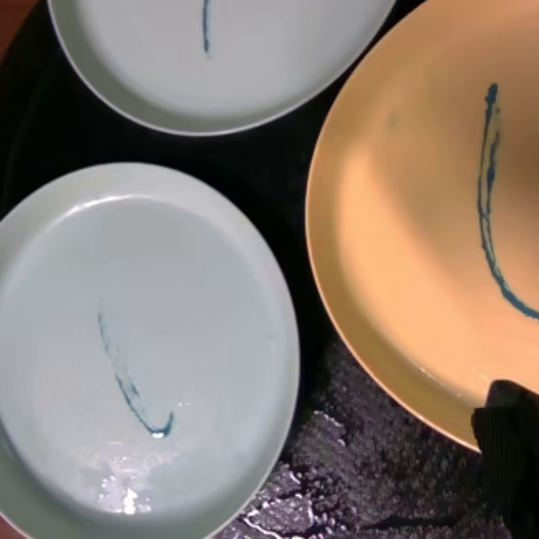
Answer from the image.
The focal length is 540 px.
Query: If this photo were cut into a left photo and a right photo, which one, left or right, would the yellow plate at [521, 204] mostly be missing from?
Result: left
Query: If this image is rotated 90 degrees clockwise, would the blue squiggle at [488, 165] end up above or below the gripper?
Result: below
